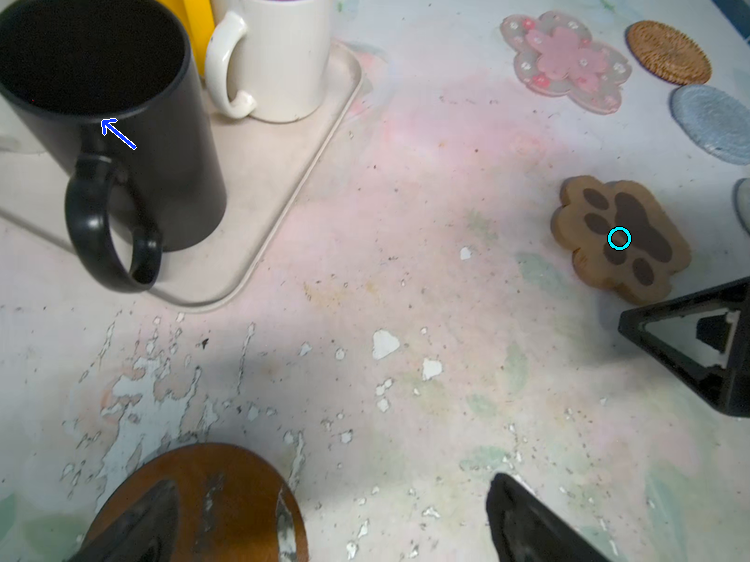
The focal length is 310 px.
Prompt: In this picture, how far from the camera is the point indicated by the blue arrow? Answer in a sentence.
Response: The point indicated by the blue arrow lies at roughly 12.3 cm from the camera.

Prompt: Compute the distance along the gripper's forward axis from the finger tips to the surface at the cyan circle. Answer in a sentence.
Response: The along-axis distance from the fingertips to the surface at the cyan circle works out to 20.6 cm.

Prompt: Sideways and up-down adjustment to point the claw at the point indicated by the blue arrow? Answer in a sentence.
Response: Centering the claw on the point indicated by the blue arrow means moving it 9.0 cm left and 9.1 cm up.

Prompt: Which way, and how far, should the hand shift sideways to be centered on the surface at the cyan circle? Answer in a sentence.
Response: The off-center distance of the surface at the cyan circle from the gripper centerline is 25.1 cm right.

